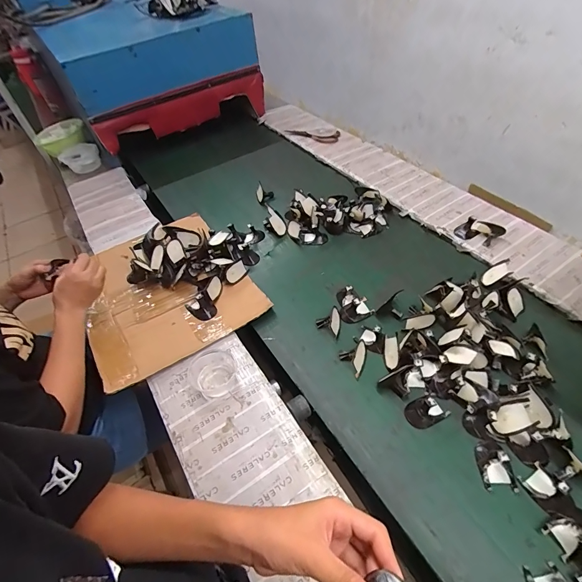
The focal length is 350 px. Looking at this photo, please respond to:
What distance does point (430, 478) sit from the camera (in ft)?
1.804

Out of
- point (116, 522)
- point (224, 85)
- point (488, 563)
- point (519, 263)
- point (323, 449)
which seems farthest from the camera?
point (224, 85)

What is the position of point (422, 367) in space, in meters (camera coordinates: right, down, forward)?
(0.249, 0.146, 0.657)

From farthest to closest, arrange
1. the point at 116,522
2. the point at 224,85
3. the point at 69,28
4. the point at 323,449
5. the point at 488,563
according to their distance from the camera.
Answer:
the point at 69,28
the point at 224,85
the point at 323,449
the point at 488,563
the point at 116,522

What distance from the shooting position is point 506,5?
133.1 cm

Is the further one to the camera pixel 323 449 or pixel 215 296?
pixel 215 296

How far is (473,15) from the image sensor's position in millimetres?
1435

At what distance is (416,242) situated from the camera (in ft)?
2.988

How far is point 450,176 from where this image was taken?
1874 mm

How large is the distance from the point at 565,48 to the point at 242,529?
70.46 inches

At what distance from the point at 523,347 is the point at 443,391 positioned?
18.6cm

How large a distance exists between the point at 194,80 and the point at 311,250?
95.2cm

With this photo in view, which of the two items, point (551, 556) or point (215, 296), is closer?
point (551, 556)

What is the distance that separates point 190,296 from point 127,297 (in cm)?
16.5

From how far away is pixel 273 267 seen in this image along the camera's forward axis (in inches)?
35.34

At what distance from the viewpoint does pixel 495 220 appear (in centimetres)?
91.6

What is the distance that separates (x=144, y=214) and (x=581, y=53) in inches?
64.00

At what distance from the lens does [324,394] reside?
656 mm

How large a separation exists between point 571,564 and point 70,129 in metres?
1.838

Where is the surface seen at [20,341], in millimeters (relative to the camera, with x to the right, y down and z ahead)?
(-484, 90, 620)

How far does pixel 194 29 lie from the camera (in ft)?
3.947

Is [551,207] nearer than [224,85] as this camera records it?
No

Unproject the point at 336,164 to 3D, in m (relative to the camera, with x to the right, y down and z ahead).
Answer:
(0.154, -0.433, 1.182)
